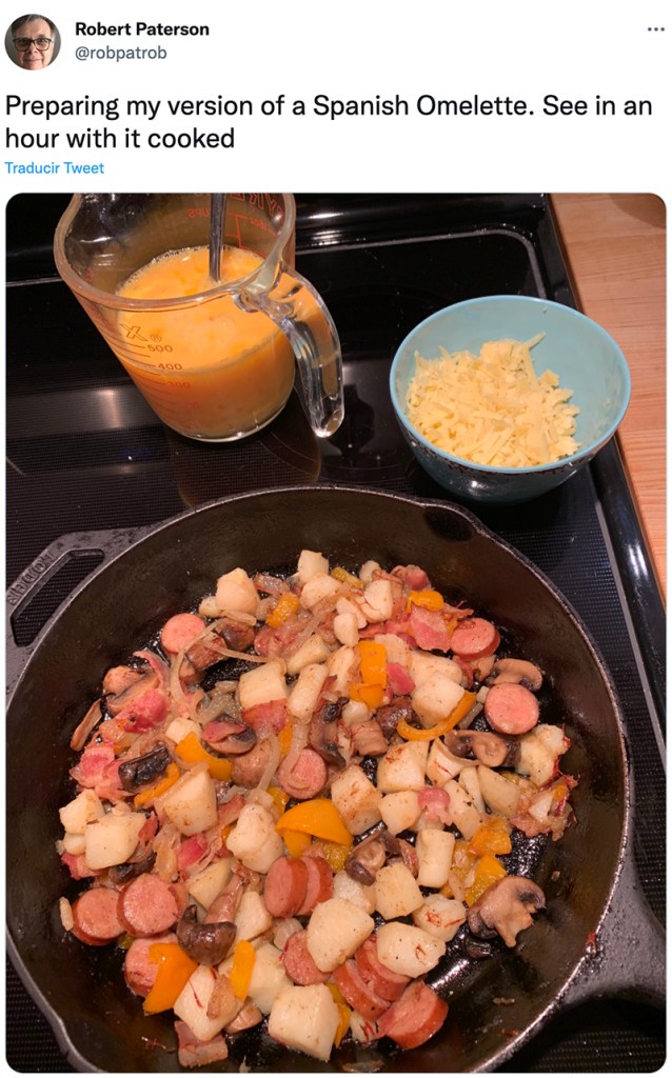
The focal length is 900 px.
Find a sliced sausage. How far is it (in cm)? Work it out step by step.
Pixel: (413, 1016)
Edge pixels: (391, 1037), (437, 995)
Size in the image = √((437 − 391)² + (1037 − 995)²) = 62 px
Actual size ≈ 2.7 cm
Depth = focal length × actual size / size in the image = 900 × 2.7 / 62 = 39.2 cm
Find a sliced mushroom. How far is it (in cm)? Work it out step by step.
Pixel: (506, 909)
Edge pixels: (472, 932), (538, 886)
Size in the image = √((538 − 472)² + (932 − 886)²) = 80 px
Actual size ≈ 3.6 cm
Depth = focal length × actual size / size in the image = 900 × 3.6 / 80 = 40.5 cm
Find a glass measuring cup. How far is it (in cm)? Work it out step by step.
Pixel: (198, 317)
Edge pixels: (72, 200), (341, 418)
Size in the image = √((341 − 72)² + (418 − 200)²) = 346 px
Actual size ≈ 19.8 cm
Depth = focal length × actual size / size in the image = 900 × 19.8 / 346 = 51.5 cm
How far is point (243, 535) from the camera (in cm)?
50.4
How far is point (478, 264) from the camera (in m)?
0.668
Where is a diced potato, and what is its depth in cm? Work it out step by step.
Pixel: (337, 933)
Edge pixels: (315, 963), (354, 903)
Size in the image = √((354 − 315)² + (963 − 903)²) = 72 px
Actual size ≈ 3.2 cm
Depth = focal length × actual size / size in the image = 900 × 3.2 / 72 = 40.0 cm
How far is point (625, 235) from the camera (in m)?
0.653
